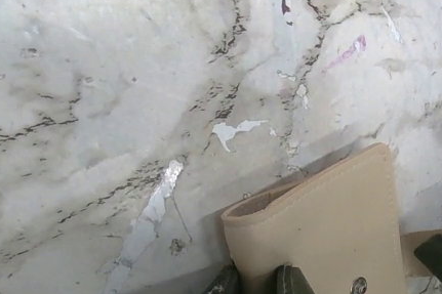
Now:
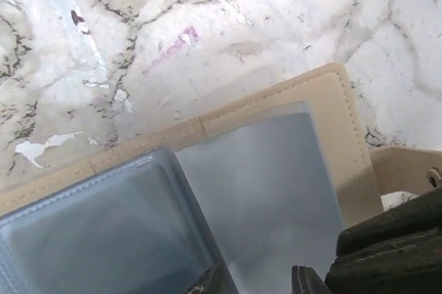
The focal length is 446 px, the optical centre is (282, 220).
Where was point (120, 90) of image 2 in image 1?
[302, 85]
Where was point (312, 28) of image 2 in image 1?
[440, 56]
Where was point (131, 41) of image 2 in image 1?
[319, 39]
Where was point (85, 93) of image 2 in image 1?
[277, 83]
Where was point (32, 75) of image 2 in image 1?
[241, 56]
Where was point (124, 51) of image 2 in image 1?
[313, 48]
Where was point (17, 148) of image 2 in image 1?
[215, 128]
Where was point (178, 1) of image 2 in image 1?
[359, 9]
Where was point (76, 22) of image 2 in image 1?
[284, 11]
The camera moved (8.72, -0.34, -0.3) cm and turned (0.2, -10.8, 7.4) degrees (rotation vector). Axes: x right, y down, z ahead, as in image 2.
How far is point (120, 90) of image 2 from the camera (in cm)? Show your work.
Match in image 1: (302, 85)
Lens distortion: small
Corrected for the turn = (302, 85) rotated by (-0.2, 10.8, -7.4) degrees = (370, 77)
Shift in x = 370 − 120 = 250 px
Pixels from centre = 370 − 282 = 88 px
Depth = (focal length × move right − pixels from centre × move ahead) / shift = (446 × 8.72 − 88 × (-0.3)) / 250 = (3889.12 − (-26.4)) / 250 = 3915.52 / 250 = 15.7 cm
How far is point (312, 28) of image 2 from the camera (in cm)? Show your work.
Match in image 1: (440, 56)
Lens distortion: small
Corrected for the turn = (440, 56) rotated by (-0.2, 10.8, -7.4) degrees = (517, 17)
Shift in x = 517 − 312 = 205 px
Pixels from centre = 517 − 282 = 235 px
Depth = (focal length × move right − pixels from centre × move ahead) / shift = (446 × 8.72 − 235 × (-0.3)) / 205 = (3889.12 − (-70.5)) / 205 = 3959.62 / 205 = 19.3 cm
